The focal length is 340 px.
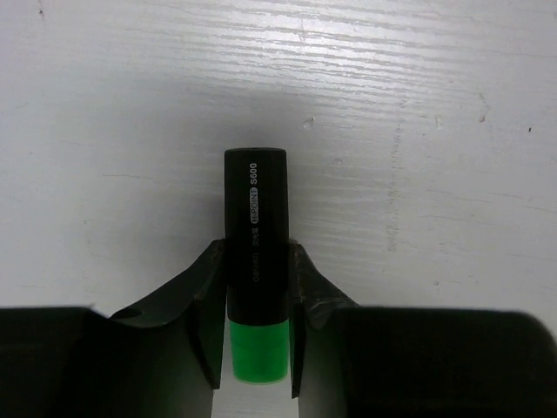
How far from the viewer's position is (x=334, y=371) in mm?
45

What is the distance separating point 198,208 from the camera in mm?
147

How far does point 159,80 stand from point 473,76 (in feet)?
0.396

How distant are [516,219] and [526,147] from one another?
0.031m

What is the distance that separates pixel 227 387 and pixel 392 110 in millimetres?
155

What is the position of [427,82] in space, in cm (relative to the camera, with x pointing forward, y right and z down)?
(13.0, 6.0, -5.0)

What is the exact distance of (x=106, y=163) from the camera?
5.57 inches

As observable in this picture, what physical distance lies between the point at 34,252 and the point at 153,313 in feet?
0.385

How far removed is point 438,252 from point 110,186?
5.74 inches

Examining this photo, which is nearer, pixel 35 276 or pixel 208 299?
pixel 208 299

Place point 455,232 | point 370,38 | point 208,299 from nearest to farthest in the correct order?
point 208,299, point 370,38, point 455,232

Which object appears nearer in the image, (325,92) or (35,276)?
(325,92)

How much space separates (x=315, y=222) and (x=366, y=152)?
0.118ft

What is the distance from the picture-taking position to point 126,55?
12.9 centimetres

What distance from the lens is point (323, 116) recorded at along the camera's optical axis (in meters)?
0.134

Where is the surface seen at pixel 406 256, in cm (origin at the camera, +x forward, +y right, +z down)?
(15.3, 6.0, 2.0)

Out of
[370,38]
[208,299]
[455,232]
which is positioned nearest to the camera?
[208,299]

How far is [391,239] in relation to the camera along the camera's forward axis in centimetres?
15.0

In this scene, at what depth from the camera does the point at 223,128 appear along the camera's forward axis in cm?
13.6

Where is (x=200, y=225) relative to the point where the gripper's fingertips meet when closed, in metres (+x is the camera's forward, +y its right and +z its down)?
(0.000, -0.026, -0.011)

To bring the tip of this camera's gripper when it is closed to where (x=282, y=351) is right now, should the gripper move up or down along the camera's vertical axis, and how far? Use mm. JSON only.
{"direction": "down", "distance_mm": 40}

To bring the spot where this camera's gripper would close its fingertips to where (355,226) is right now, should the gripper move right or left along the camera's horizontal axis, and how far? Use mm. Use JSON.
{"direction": "right", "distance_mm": 42}

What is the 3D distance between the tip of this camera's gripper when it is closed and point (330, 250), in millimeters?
31

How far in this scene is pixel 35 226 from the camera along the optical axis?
151 millimetres

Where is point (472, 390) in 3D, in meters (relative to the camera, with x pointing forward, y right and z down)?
(0.029, 0.017, 0.015)

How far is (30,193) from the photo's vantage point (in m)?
0.146
